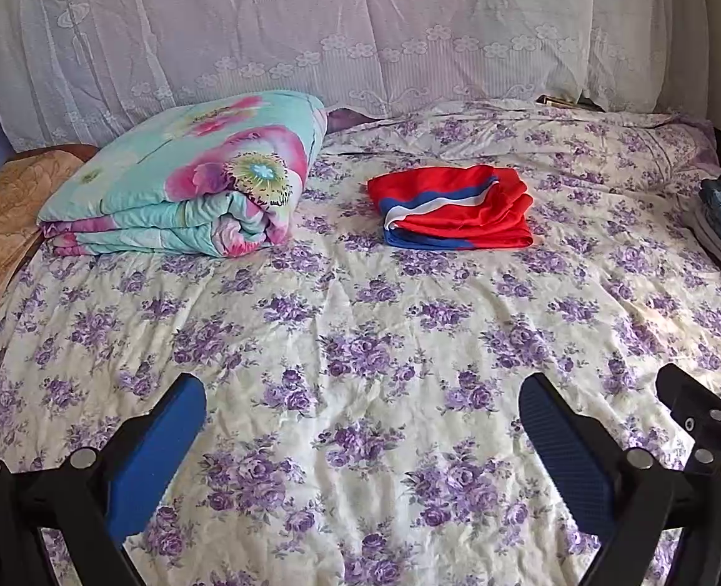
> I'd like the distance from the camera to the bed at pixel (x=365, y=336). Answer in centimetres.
about 38.0 centimetres
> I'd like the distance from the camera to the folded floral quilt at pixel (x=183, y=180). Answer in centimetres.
about 43.8 centimetres
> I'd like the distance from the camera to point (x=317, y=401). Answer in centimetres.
about 31.9 centimetres
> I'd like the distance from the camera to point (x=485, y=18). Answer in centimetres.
about 58.6 centimetres
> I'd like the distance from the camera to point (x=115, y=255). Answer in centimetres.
about 48.1 centimetres
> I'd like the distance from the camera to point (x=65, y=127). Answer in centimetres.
about 67.7 centimetres
